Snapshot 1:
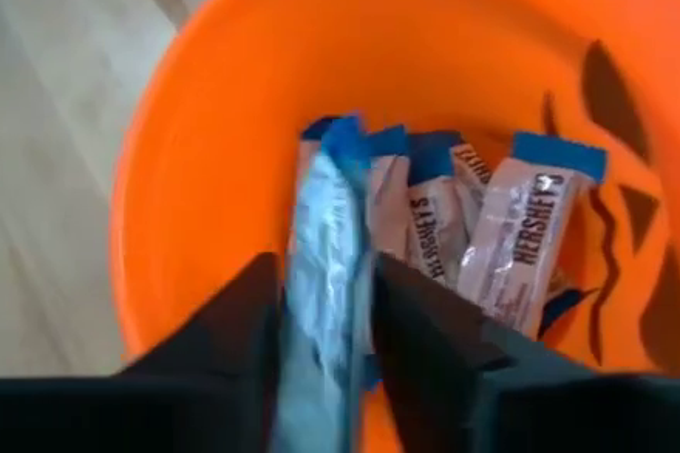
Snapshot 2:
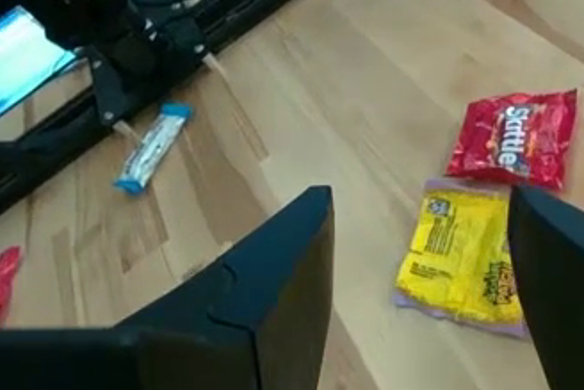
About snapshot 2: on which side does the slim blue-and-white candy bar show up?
left
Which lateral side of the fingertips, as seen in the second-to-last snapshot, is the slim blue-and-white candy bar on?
right
